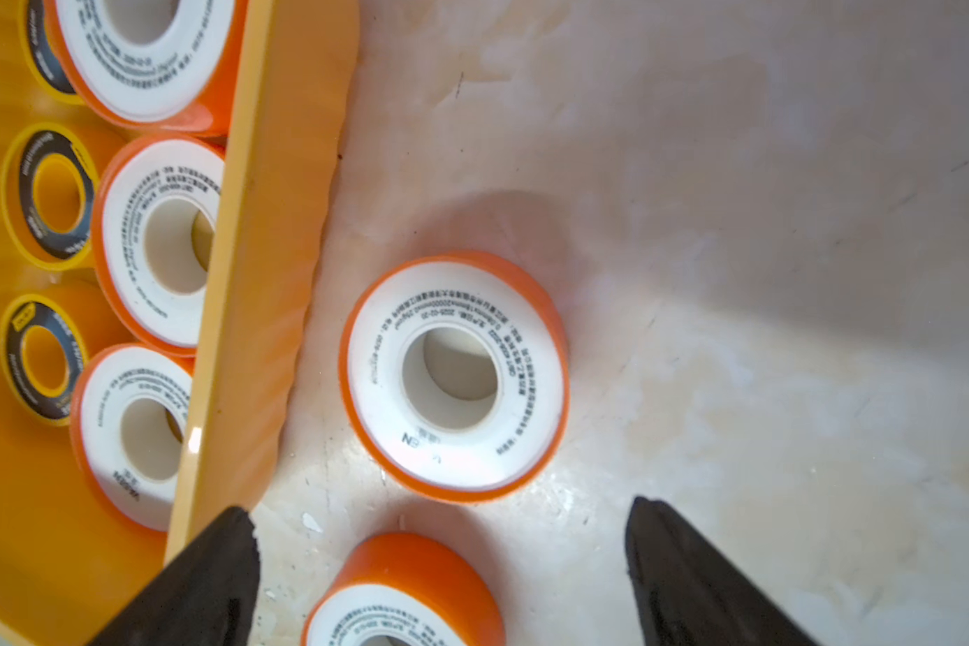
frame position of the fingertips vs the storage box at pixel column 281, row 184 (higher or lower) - lower
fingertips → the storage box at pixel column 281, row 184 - 89 millimeters
